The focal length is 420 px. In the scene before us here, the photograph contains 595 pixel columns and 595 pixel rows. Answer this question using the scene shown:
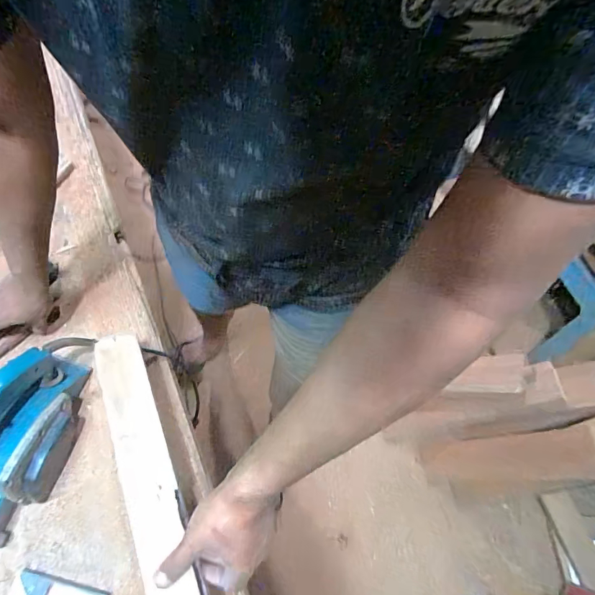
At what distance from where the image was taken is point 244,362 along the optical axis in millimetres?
1316

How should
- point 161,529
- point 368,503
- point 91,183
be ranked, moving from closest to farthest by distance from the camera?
1. point 161,529
2. point 91,183
3. point 368,503

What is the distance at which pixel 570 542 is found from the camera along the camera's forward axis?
3.798 ft

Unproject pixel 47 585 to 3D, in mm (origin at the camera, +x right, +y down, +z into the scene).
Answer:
(-319, 368, 445)

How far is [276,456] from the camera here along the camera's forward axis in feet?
1.12

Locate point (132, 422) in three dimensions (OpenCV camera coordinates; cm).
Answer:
(-19.7, 15.0, 45.5)

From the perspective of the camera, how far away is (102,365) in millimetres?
481

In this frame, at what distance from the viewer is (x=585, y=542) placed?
45.76 inches

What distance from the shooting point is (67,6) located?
234 millimetres

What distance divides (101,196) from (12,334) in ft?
1.06

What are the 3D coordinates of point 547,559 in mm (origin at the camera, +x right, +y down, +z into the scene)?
(631, 693, 1137)

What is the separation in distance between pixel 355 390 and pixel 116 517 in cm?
41.6

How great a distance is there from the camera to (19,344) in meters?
0.61

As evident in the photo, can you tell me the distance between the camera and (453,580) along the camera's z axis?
1112 millimetres

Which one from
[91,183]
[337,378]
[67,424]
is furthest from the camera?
[91,183]

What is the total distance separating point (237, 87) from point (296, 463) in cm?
27.4

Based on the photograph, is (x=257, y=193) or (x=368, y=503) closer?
(x=257, y=193)

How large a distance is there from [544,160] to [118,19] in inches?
8.82

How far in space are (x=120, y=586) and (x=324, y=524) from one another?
78.5 cm

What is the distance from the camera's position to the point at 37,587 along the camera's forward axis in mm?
441

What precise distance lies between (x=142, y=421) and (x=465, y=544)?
1089 mm

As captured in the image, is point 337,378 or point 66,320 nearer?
point 337,378
